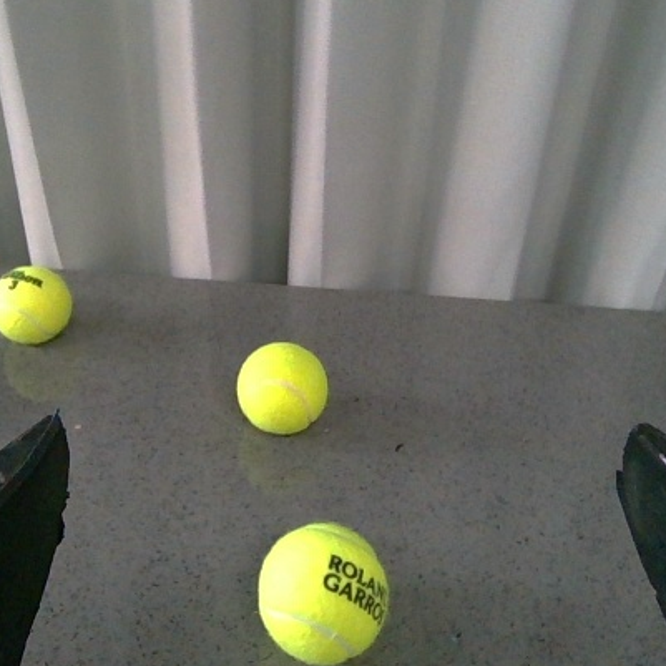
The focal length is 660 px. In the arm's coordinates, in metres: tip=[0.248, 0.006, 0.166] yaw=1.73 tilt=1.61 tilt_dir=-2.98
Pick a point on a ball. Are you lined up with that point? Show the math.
Ball: pixel (321, 588)
Spot straight below the gripper: below the picture
Error right in the picture: about 0.008 m
Error up in the picture: about 0.130 m
Picture right, in the arm's axes = (cos(yaw), sin(yaw)) = (cos(1.73), sin(1.73)) = (-0.159, 0.987)
Picture up, in the arm's axes = (-sin(yaw), cos(yaw)) = (-0.987, -0.159)
Move = error right * picture right + error up * picture up = 0.008 * (-0.159, 0.987) + 0.130 * (-0.987, -0.159) = (-0.130, -0.013) m
New position = tip + move = (0.248, 0.006) + (-0.130, -0.013) = (0.118, -0.007) m
Length of the move = sqrt((-0.130)^2 + (-0.013)^2) = 0.131 m
Lined up (within 0.02 m)? 0.131 >= 0.02, so no
